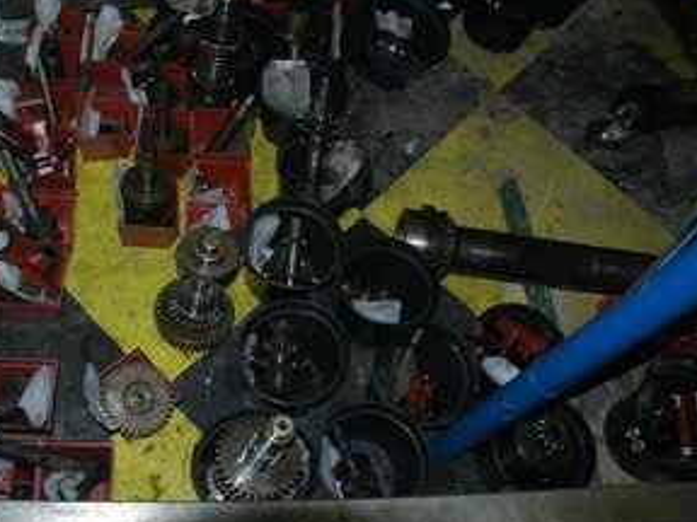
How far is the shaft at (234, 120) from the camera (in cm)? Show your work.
Opposite edges: (254, 94), (211, 153)
Real size ≈ 16.9 cm
Size in pixels = √((254 − 211)² + (153 − 94)²) = 73 px
Focal length ≈ 720 px
Depth = focal length × real size ÷ size in pixels = 720 × 16.9 ÷ 73 = 166.7 cm
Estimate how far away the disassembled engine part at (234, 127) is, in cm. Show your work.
Opposite edges: (254, 94), (211, 153)
Real size ≈ 16.9 cm
Size in pixels = √((254 − 211)² + (153 − 94)²) = 73 px
Depth = focal length × real size ÷ size in pixels = 720 × 16.9 ÷ 73 = 166.7 cm
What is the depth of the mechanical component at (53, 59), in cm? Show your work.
Opposite edges: (45, 36), (58, 79)
Real size ≈ 10.3 cm
Size in pixels = √((58 − 45)² + (79 − 36)²) = 45 px
Depth = focal length × real size ÷ size in pixels = 720 × 10.3 ÷ 45 = 164.8 cm
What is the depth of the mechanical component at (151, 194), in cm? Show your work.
Opposite edges: (147, 153), (147, 226)
Real size ≈ 14.7 cm
Size in pixels = 226 − 153 = 73 px
Depth = focal length × real size ÷ size in pixels = 720 × 14.7 ÷ 73 = 145.0 cm
